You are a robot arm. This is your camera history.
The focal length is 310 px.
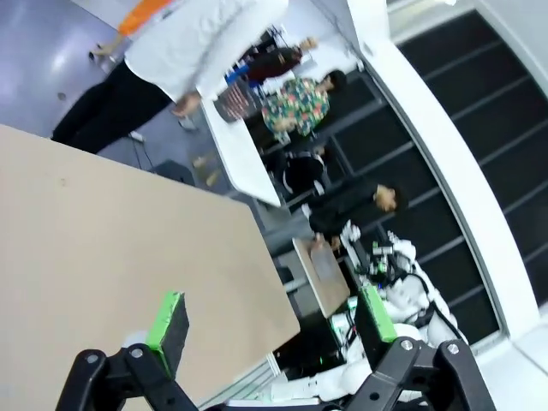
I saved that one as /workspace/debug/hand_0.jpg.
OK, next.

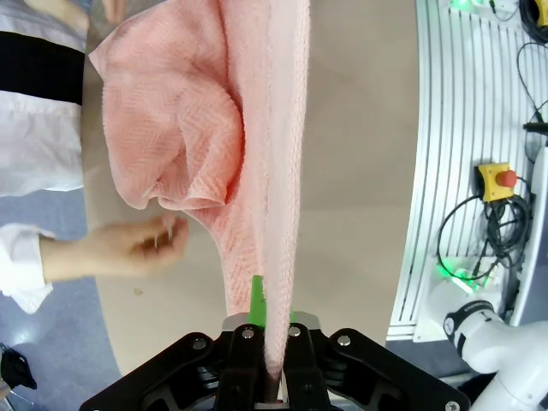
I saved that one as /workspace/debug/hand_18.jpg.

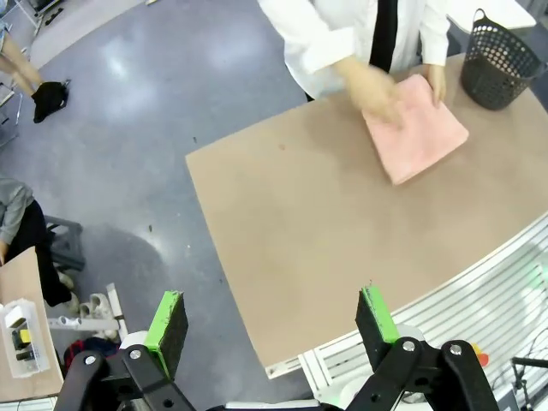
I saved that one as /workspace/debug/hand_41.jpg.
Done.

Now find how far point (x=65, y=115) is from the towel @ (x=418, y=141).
2.67 m
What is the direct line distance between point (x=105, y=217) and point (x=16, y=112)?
2.00 m
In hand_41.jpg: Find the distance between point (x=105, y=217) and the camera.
1.81 m
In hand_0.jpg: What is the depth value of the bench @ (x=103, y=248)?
0.56 m
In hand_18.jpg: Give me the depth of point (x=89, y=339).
1.66 m
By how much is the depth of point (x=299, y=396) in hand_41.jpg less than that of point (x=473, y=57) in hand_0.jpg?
1.94 m
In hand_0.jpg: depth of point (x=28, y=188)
0.44 m
